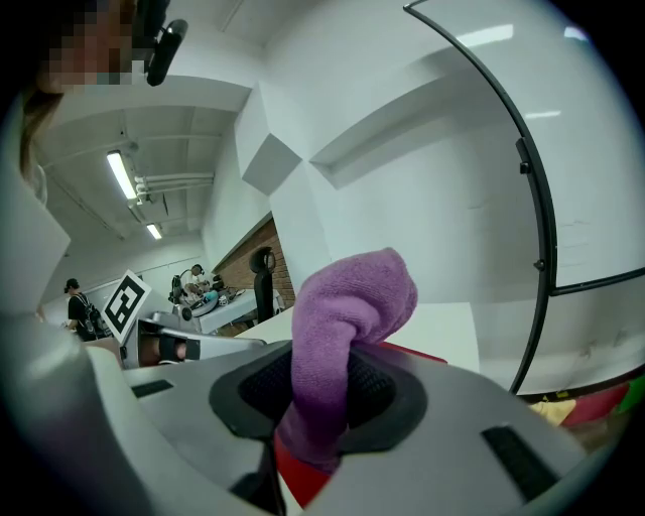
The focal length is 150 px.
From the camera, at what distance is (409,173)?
1.725ft

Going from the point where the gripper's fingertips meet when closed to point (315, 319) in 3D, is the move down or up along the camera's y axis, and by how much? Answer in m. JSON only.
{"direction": "up", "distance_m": 0.021}

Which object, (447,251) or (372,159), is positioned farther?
(372,159)

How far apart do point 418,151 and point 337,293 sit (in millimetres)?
709

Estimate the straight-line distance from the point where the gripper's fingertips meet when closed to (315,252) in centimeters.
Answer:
64.9

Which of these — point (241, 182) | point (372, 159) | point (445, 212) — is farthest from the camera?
point (241, 182)

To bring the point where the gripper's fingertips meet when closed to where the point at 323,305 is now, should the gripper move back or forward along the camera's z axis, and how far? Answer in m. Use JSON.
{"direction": "back", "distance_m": 0.024}

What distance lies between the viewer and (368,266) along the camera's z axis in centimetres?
9.1

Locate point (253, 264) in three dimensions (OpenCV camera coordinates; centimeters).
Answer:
(-40.6, 1.3, 84.9)

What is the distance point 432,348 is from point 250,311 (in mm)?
1518

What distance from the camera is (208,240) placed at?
134.84 inches

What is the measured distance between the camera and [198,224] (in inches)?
158.37

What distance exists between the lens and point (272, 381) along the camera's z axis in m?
0.07

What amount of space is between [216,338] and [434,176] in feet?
2.46

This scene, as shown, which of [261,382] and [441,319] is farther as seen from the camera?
[441,319]

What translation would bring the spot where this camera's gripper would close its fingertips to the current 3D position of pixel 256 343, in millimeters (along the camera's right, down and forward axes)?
(-60, 28, 30)

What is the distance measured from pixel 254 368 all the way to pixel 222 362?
0.02 metres

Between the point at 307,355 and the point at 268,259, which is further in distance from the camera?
the point at 268,259

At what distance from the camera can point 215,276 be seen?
388.8 centimetres

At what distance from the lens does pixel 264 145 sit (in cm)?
60.1

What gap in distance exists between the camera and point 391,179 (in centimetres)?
58.3

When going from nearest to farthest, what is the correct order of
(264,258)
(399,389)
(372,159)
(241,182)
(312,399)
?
(399,389) < (312,399) < (372,159) < (264,258) < (241,182)

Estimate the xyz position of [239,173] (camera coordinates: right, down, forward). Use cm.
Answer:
(-85.9, -91.5, 133.0)

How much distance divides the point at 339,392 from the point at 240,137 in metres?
1.22

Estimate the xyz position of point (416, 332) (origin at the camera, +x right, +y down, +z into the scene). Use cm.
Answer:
(24.4, 18.1, 33.9)

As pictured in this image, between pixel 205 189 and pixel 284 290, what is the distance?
3092 millimetres

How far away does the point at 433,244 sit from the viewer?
53.8cm
